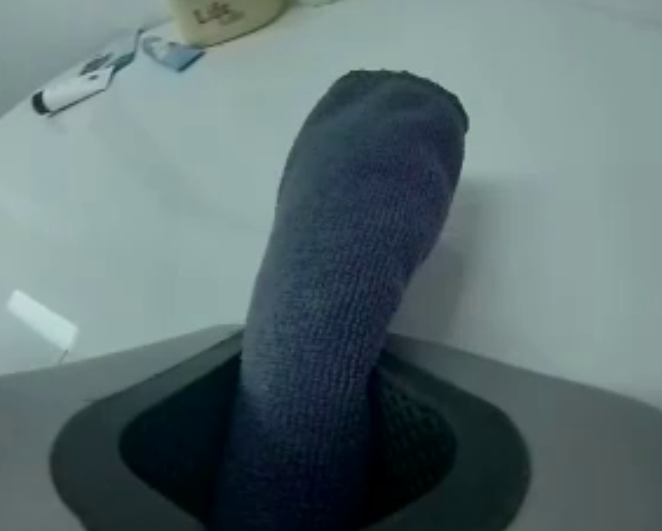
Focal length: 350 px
Input: The cloth at x=341, y=269 is less than 6 cm from camera, true? True or false?
Output: false
Input: Point x=327, y=393 is less than 13 cm from camera, true? True or false?
Output: true
Input: Point x=527, y=231 is less than 20 cm from camera, true? True or false?
Output: true
Input: Point x=527, y=59 is less than 29 cm from camera, true? True or false?
Output: true
Input: Point x=212, y=153 is less than 17 cm from camera, true? True or false?
Output: false
Input: Point x=104, y=78 is less than 14 cm from camera, true? True or false?
Output: false
